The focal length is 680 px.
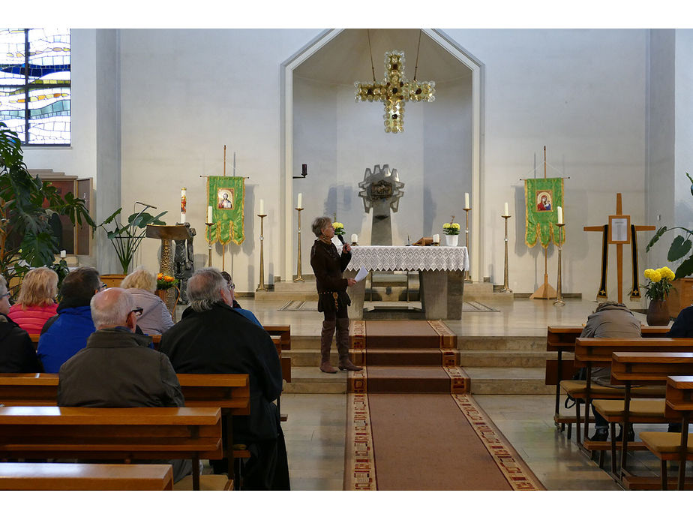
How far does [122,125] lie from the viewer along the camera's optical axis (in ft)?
40.1

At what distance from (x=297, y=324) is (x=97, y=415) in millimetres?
5454

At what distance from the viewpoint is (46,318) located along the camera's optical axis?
14.0 ft

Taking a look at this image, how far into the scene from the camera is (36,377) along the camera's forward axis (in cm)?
310

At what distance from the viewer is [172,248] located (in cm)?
1145

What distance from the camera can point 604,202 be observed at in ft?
39.9

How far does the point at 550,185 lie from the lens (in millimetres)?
11883

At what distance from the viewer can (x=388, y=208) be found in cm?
1141

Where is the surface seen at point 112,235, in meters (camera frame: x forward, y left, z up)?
(11.16, 3.83, 0.39)

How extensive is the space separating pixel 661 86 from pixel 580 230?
108 inches

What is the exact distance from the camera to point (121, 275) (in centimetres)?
1043

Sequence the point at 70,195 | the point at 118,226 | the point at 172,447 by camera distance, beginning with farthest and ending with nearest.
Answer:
the point at 118,226, the point at 70,195, the point at 172,447

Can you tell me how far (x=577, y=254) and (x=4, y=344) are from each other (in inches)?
418

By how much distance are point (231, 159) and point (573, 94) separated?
623cm

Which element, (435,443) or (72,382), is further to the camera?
(435,443)

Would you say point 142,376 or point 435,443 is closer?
point 142,376

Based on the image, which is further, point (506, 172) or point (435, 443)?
point (506, 172)

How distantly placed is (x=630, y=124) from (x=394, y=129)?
473cm

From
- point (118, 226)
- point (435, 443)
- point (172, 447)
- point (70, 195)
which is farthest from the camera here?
point (118, 226)

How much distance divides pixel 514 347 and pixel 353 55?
8.01 m

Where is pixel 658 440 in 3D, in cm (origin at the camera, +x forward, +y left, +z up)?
(325, -149, -86)

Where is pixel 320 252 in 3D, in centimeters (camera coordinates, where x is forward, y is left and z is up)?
(606, 23, 7)

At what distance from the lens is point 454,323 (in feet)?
26.6
